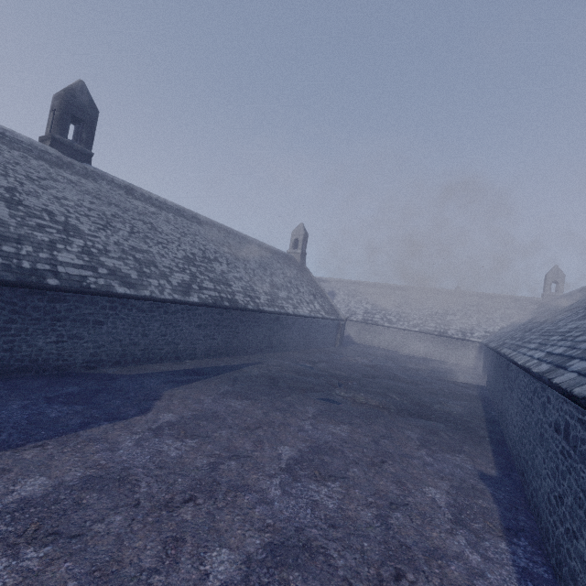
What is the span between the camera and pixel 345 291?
1781 inches

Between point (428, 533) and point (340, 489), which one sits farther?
point (340, 489)

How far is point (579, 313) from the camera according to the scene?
37.0 feet

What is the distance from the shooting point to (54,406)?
7.44 m

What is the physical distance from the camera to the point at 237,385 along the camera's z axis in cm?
1159

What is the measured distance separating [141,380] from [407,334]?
106 feet

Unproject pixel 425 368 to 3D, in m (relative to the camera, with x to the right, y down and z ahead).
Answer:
(11.30, 6.45, 25.03)

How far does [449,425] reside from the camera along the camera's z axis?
11.0 metres

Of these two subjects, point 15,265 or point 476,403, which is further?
point 476,403

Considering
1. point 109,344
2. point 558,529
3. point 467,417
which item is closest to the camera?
point 558,529

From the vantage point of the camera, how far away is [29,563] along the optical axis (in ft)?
11.3

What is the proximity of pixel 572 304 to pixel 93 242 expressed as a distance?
86.8 feet

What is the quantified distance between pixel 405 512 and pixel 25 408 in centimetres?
879

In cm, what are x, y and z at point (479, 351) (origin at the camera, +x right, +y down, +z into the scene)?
(2043, 637, 3212)

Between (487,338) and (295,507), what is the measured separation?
33679 millimetres

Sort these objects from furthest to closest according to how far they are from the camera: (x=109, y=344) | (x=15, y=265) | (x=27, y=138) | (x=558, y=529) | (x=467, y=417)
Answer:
(x=27, y=138) → (x=467, y=417) → (x=109, y=344) → (x=15, y=265) → (x=558, y=529)

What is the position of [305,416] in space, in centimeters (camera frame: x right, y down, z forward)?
(40, 401, 953)

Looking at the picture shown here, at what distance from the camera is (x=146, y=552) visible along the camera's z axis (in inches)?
150

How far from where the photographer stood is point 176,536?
4.14m

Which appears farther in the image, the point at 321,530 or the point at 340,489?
the point at 340,489

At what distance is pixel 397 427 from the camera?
9.89 metres

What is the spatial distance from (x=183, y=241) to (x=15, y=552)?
15.7 metres

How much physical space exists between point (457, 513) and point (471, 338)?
1247 inches
